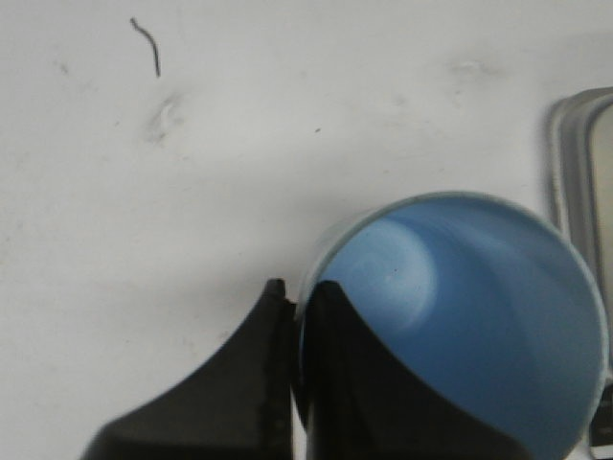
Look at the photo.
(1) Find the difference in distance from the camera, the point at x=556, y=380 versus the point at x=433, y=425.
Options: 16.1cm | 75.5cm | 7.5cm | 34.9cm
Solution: 7.5cm
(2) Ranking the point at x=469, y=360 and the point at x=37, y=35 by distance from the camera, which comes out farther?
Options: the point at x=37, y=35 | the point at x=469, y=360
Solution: the point at x=37, y=35
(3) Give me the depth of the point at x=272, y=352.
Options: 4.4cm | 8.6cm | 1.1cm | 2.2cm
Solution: 8.6cm
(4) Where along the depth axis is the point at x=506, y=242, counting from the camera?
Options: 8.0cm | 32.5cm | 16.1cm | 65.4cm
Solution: 16.1cm
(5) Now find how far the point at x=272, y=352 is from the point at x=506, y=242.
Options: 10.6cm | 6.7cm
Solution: 10.6cm
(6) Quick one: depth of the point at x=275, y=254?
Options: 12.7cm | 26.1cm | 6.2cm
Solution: 26.1cm
